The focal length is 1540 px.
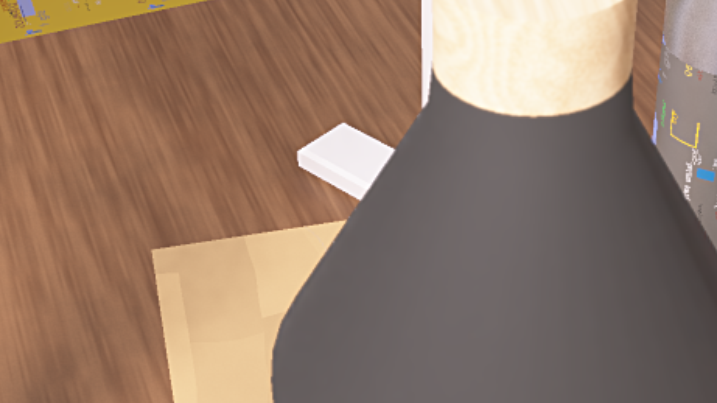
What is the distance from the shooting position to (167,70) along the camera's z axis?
0.78 meters

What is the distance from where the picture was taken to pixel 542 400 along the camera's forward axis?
235mm

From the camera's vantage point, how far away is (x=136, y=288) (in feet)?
2.12

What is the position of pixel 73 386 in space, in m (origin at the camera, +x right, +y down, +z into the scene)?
(-0.112, 0.073, 0.602)

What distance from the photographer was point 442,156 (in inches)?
9.25

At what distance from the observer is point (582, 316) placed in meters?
0.23

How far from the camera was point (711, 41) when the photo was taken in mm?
564

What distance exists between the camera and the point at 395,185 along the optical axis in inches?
9.64

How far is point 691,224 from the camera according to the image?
0.818ft

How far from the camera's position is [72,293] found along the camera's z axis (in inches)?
25.43
